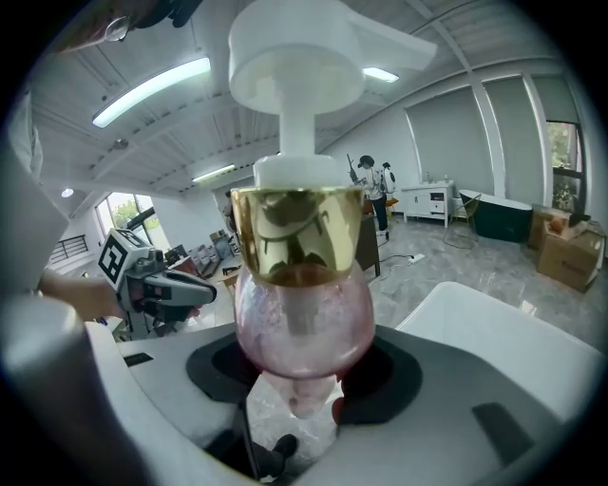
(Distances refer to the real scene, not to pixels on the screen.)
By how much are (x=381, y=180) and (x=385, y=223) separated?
912 millimetres

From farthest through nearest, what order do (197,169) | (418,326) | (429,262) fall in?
(197,169), (429,262), (418,326)

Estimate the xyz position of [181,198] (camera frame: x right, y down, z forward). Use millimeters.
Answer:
(-4305, -1569, 4014)

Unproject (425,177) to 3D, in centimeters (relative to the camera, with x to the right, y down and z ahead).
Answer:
(288.6, -160.5, 268.7)

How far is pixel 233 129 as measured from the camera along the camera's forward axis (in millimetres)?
2254

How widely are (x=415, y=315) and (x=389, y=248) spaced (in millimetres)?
2004

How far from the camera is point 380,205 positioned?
8.858 feet

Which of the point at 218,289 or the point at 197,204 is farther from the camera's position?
the point at 197,204

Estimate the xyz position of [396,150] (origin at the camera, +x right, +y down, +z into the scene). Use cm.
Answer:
(237.8, -242.7, 298.8)

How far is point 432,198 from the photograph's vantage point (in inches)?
90.87

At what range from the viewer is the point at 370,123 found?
124.50 inches

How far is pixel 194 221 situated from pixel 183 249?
1.031 m

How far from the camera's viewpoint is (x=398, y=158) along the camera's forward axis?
305.3 centimetres

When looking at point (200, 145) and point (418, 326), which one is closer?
point (418, 326)

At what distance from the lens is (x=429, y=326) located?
18.89 inches

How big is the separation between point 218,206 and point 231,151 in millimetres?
2295

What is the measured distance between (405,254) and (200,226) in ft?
19.329

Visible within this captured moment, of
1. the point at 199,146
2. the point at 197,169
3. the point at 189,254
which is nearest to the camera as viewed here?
the point at 199,146

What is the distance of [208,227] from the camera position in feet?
15.200

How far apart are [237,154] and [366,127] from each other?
375.0 centimetres

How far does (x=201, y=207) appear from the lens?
442.6cm

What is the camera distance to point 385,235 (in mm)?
2750

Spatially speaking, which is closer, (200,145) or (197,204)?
(200,145)
